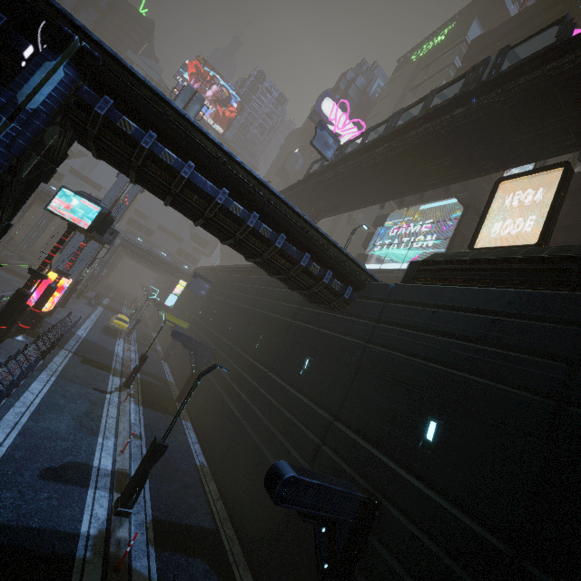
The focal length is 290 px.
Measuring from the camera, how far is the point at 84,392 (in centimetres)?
1653

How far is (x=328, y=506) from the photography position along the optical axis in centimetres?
718

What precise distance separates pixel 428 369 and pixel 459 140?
15.4 metres

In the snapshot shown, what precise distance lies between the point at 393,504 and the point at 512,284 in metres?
7.42

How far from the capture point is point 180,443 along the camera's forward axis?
1662cm

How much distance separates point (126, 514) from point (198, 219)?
34.5 feet

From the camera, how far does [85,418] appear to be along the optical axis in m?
14.1

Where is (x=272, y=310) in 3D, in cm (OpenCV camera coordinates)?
(-119, 131, 1952)

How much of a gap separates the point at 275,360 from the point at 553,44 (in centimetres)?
2013

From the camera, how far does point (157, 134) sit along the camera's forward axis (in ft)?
30.2

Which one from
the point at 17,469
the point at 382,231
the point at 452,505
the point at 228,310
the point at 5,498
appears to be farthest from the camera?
the point at 382,231

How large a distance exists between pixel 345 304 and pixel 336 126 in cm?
5187

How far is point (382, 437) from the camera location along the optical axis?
9281 millimetres

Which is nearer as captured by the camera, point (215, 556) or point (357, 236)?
point (215, 556)

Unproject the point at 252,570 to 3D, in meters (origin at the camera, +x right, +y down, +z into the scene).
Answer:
(-1.35, 10.02, 10.39)

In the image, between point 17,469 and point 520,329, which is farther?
point 17,469

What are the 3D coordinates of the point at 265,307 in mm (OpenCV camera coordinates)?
(-1772, 1192, 20625)

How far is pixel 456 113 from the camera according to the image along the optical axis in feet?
54.3

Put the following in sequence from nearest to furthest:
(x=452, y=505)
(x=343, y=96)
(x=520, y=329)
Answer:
(x=452, y=505) → (x=520, y=329) → (x=343, y=96)

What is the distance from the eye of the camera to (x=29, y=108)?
7.60 m

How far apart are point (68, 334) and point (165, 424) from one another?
45.2 feet

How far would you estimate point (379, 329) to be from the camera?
1141 centimetres

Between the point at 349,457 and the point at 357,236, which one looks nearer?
the point at 349,457
